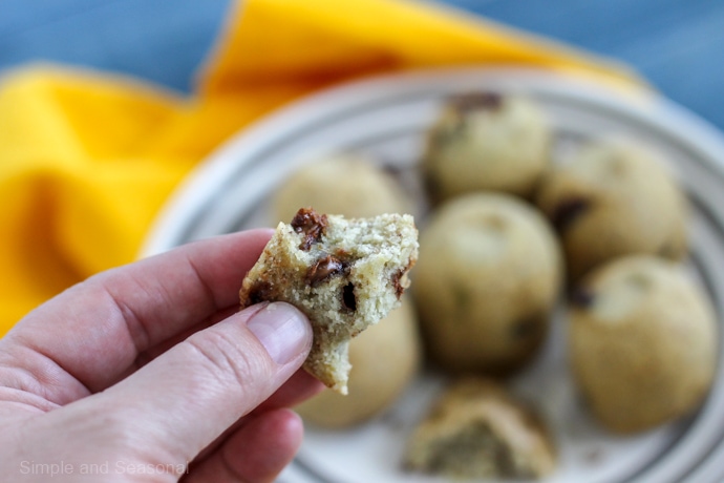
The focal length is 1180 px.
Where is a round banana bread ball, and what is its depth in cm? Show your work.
Position in the image: (485, 281)
Edge pixels: (476, 370), (495, 193)
Apparent span = √((495 − 476)² + (370 − 193)²) = 178 px
Physical span ≈ 4.1 cm
Distance from the camera = focal length × physical span ÷ apparent span = 1180 × 4.1 ÷ 178 = 27.2 cm
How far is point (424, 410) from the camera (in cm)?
27.9
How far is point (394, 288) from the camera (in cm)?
19.4
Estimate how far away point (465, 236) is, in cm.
27.3
